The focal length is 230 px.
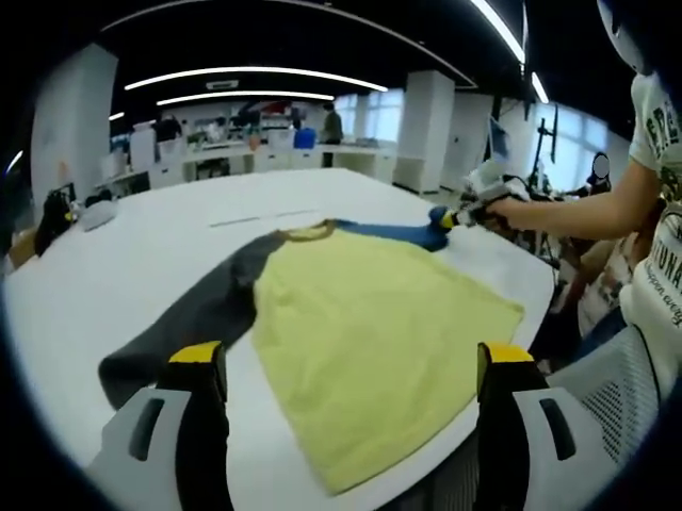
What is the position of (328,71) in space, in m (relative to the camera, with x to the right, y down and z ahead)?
(-0.485, -4.097, 3.935)

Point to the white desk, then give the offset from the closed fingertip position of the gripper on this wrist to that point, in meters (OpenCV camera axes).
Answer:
(160, 240), offset (-0.437, -0.077, 0.262)

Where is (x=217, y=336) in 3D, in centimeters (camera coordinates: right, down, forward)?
(-15.3, 9.9, 21.6)

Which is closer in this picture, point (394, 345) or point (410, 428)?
point (410, 428)

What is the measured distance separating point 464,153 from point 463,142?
0.26 meters

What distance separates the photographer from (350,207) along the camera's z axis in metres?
0.66

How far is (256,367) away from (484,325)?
302mm

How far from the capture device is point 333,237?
0.46 meters

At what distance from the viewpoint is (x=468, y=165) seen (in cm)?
395.3

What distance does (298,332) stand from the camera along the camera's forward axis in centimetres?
24.7

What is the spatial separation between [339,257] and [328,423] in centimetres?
28.2

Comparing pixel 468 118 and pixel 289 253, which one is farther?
pixel 468 118

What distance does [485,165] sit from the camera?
353 mm

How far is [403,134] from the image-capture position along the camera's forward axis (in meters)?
4.10

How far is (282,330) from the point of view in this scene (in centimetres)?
24.6

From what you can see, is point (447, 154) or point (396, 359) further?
point (447, 154)

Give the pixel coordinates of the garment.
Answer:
(368, 319)

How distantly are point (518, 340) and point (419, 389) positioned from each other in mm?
184

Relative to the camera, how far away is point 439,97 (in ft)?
11.00
